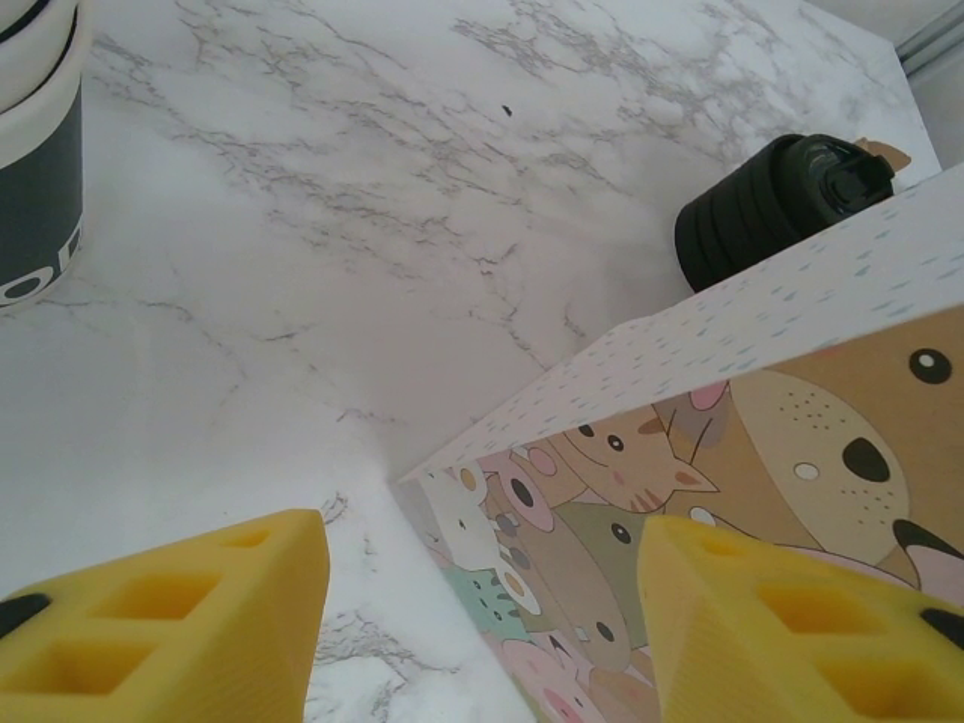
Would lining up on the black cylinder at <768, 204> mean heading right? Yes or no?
yes
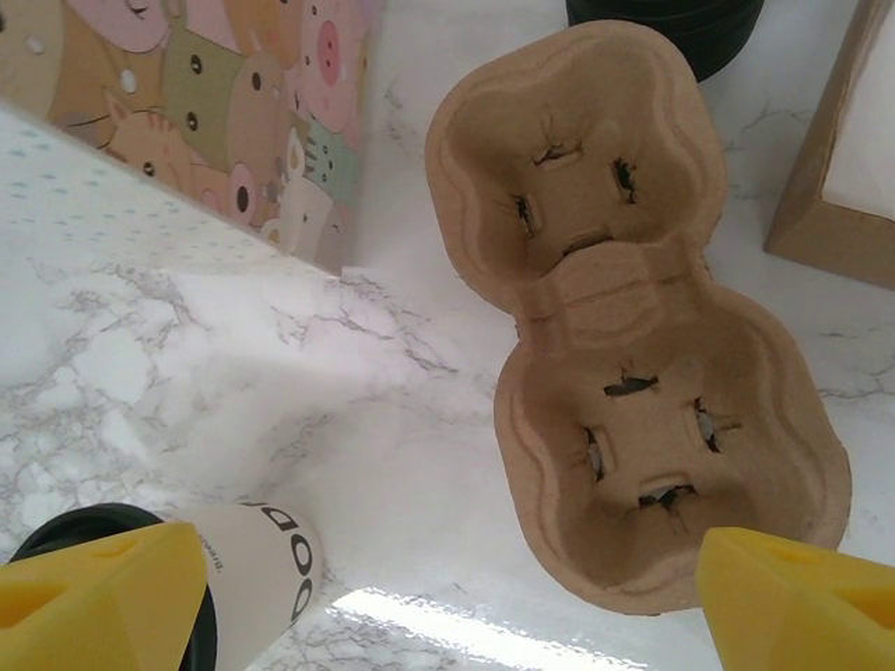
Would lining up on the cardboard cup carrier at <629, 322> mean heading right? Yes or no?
yes
